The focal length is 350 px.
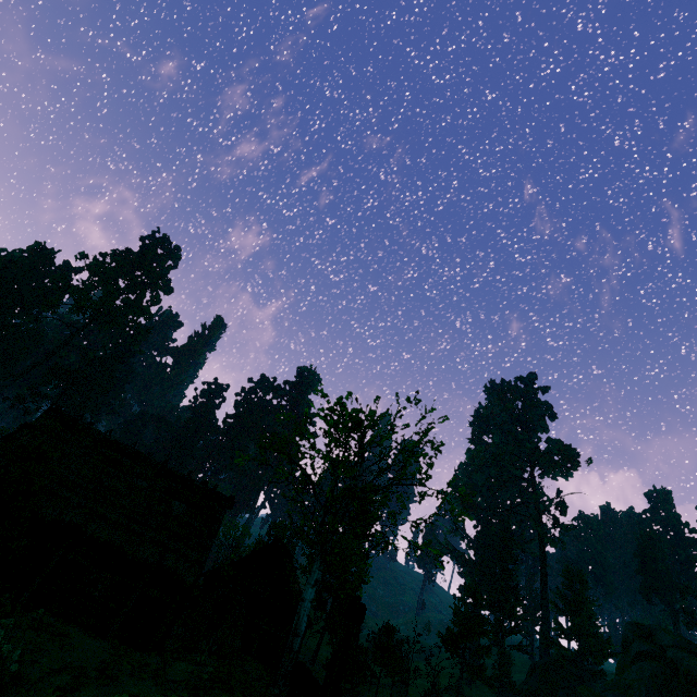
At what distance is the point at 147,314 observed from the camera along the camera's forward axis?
7150 cm

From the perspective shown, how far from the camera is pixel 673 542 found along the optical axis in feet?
244

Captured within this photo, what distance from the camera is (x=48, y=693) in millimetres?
10750

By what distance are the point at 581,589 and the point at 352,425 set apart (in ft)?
177

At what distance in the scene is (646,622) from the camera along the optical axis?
7369 centimetres

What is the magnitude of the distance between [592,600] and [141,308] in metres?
90.1

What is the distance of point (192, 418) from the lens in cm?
7694

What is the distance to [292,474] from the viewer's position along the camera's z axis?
2152cm

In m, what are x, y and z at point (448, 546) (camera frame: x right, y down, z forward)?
(21.75, 43.14, 76.06)

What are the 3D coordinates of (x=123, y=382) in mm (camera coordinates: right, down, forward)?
(-47632, 7266, 73812)

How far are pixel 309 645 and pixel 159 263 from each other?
78.8m

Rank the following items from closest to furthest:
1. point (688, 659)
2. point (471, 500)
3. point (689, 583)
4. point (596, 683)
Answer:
1. point (471, 500)
2. point (688, 659)
3. point (596, 683)
4. point (689, 583)

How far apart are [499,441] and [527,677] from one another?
3851 cm

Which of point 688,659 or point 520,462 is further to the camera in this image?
point 520,462

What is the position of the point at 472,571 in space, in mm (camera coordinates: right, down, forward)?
(25316, 45613, 71375)

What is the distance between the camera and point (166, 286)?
74.8 metres

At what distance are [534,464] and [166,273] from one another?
289 ft

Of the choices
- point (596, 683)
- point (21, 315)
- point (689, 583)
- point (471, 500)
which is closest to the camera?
point (471, 500)

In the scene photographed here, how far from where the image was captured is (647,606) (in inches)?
3056

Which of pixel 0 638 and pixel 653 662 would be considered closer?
pixel 0 638

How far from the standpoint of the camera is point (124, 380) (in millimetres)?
74312

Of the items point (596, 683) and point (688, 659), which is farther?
point (596, 683)

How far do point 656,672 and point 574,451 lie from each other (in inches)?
1721
